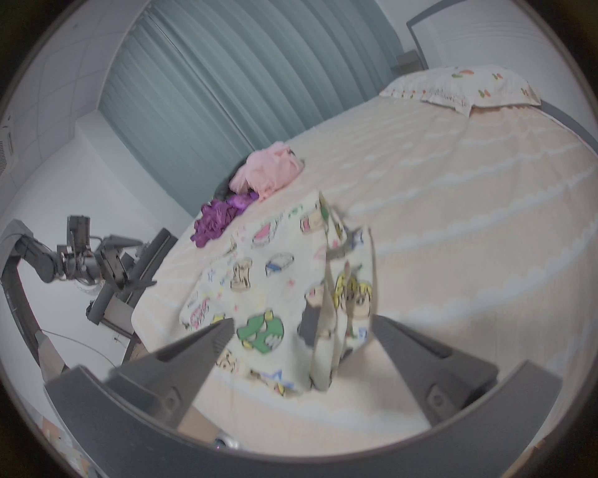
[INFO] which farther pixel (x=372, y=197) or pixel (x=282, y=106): pixel (x=282, y=106)
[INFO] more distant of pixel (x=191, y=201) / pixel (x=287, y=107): pixel (x=191, y=201)
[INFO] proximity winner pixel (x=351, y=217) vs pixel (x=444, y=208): pixel (x=444, y=208)
